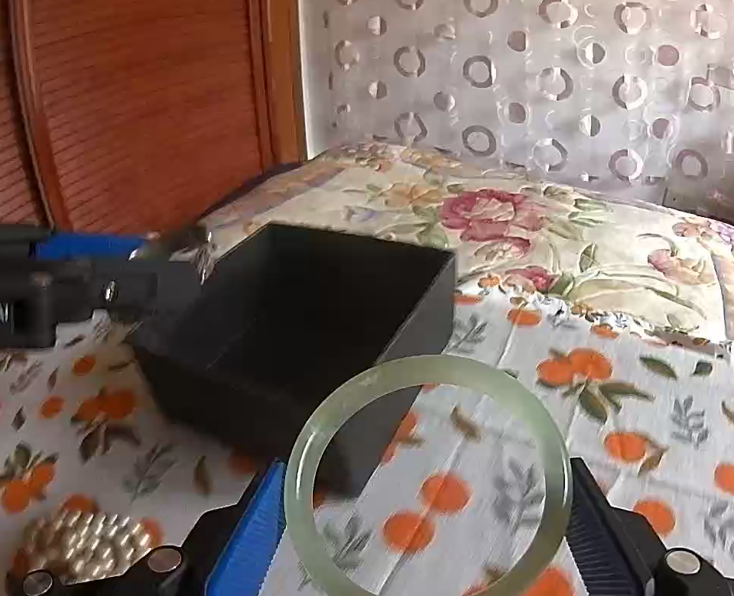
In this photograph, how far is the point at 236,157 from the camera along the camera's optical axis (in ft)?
4.131

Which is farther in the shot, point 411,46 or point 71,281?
point 411,46

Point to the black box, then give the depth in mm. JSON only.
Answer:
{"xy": [312, 315], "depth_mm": 298}

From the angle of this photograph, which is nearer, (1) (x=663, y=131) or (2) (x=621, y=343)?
(2) (x=621, y=343)

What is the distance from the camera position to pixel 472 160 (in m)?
2.047

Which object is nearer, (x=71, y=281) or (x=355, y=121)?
(x=71, y=281)

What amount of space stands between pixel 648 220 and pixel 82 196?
4.311ft

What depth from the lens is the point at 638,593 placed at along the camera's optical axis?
0.058 m

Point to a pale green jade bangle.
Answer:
(304, 525)

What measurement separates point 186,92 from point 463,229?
2.491ft

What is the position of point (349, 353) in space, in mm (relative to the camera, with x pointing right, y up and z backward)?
(-10, -31, -269)

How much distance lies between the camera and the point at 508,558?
6.24 inches

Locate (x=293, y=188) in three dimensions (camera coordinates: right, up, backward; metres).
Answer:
(-0.188, 0.276, -1.157)

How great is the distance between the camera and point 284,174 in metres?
1.269

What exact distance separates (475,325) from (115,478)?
226 millimetres

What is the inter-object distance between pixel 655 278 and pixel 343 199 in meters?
0.737

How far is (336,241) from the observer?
27.7 cm

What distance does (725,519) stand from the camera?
0.149 metres

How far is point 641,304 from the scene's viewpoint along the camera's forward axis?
74.2cm
